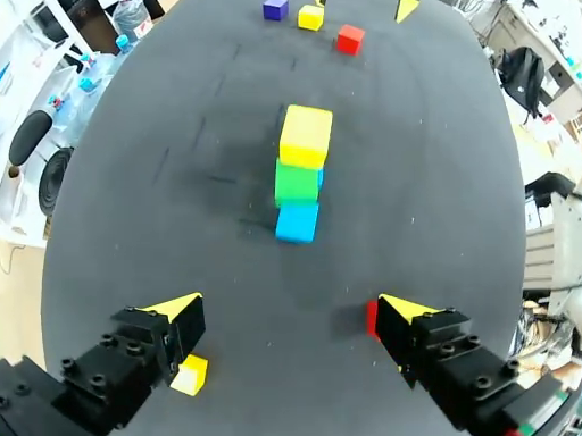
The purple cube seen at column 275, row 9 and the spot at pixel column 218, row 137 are 24.0 cm apart.
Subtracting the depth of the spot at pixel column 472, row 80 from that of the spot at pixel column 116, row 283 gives -7.0 cm.
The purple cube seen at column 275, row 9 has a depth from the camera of 26.2 cm.
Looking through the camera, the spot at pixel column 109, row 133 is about 24.1 cm away.
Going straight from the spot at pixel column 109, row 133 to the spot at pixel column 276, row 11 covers 30.5 cm.
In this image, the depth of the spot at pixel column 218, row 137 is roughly 23.9 cm.
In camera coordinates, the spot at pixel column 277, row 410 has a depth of 18.5 cm.
